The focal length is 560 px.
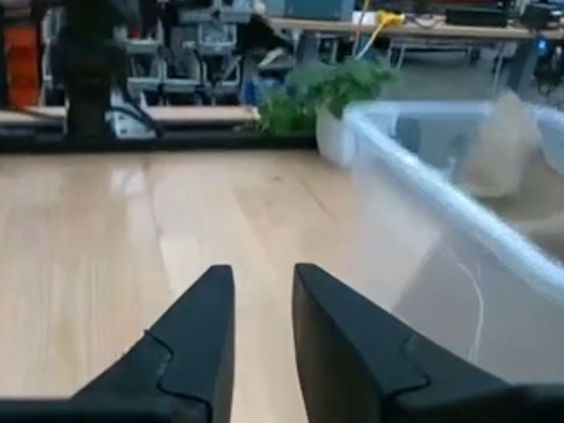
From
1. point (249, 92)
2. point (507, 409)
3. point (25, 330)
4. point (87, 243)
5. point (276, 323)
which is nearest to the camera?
point (507, 409)

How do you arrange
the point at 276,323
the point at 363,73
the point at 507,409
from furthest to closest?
the point at 363,73
the point at 276,323
the point at 507,409

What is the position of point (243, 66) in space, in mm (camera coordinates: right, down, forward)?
(-166, -615, 2364)

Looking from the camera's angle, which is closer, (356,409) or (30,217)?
(356,409)

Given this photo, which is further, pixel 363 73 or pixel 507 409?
pixel 363 73

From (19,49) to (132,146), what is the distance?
204.9 centimetres

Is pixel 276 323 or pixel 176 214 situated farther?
pixel 176 214

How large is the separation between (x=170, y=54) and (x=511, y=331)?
211.9cm

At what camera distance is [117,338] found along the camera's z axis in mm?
390

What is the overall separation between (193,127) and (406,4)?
7.422 feet

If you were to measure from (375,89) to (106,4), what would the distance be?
0.348 metres

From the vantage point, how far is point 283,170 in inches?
27.56

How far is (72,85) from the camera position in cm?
64.6

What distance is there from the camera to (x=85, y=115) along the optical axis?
2.182 ft

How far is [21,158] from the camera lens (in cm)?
64.0

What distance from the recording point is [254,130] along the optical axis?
769 millimetres

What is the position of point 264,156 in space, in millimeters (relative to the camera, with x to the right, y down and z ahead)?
(-25, -71, 734)

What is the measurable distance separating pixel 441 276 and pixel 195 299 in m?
0.285

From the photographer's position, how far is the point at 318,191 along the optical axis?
0.654m

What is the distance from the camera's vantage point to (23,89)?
96.25 inches

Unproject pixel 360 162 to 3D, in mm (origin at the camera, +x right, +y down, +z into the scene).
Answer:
(58, -38, 442)

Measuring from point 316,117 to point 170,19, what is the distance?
162.1 centimetres

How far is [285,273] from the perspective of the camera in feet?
1.634
